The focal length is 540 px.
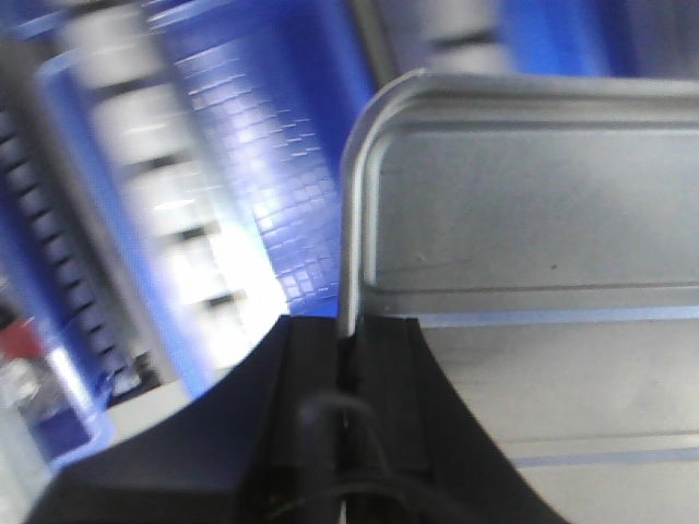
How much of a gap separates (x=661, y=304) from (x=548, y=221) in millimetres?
40

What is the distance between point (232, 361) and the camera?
0.272 m

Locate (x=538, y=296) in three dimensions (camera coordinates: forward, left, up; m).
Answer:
(0.142, -0.053, -0.015)

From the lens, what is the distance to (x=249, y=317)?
27.7cm

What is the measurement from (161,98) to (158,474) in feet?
0.758

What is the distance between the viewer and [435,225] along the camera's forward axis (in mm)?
132

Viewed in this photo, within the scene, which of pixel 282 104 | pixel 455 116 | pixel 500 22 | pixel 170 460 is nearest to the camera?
pixel 170 460

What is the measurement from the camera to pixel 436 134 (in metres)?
0.115

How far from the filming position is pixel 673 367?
15.0cm

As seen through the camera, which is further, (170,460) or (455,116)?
(455,116)

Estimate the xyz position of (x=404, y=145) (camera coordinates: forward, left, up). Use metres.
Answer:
(0.115, -0.014, 0.020)

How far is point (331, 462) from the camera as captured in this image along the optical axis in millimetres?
85

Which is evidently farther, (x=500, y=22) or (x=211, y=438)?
(x=500, y=22)

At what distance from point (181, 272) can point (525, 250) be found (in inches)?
6.79

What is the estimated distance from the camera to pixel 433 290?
136mm

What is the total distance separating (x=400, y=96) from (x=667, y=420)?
12.5cm

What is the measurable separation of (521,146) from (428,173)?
0.022 m

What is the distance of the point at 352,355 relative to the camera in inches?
4.19

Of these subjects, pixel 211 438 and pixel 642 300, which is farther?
pixel 642 300

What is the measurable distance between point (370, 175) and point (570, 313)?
0.071m

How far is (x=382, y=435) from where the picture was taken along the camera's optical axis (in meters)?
0.079

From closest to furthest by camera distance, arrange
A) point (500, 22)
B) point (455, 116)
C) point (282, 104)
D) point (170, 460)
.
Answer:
1. point (170, 460)
2. point (455, 116)
3. point (500, 22)
4. point (282, 104)

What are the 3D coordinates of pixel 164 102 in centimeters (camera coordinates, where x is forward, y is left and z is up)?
(26.3, 8.2, 6.5)
